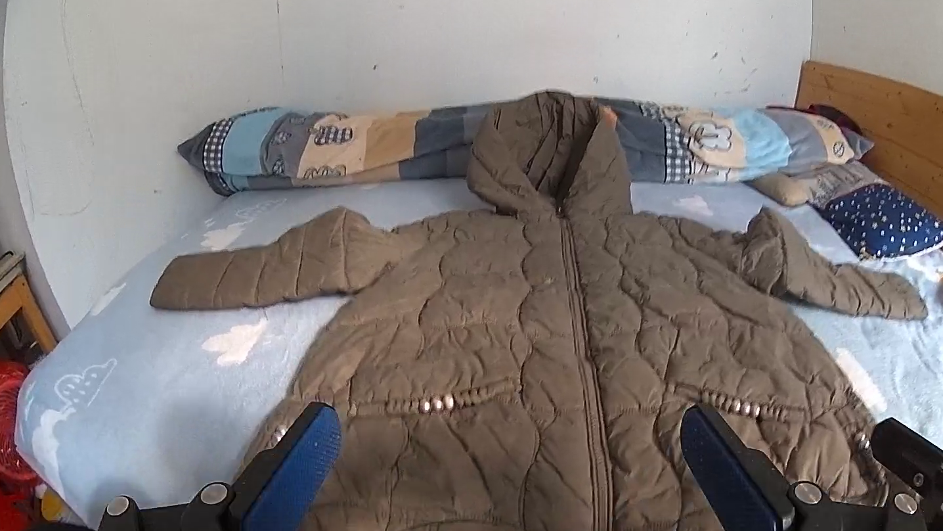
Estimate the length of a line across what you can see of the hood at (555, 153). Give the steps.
Physical size ≈ 27.0 cm
Edge pixels: (471, 151), (624, 155)
Apparent size = √((624 − 471)² + (155 − 151)²) = 153 px
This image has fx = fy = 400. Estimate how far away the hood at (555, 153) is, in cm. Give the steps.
Depth = focal length × physical size / apparent size = 400 × 27.0 / 153 = 70.6 cm
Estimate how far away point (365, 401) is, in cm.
31.6
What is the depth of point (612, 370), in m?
0.33
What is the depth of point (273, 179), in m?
0.93
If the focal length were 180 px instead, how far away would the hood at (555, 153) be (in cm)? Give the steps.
Depth = focal length × physical size / apparent size = 180 × 27.0 / 153 = 31.8 cm
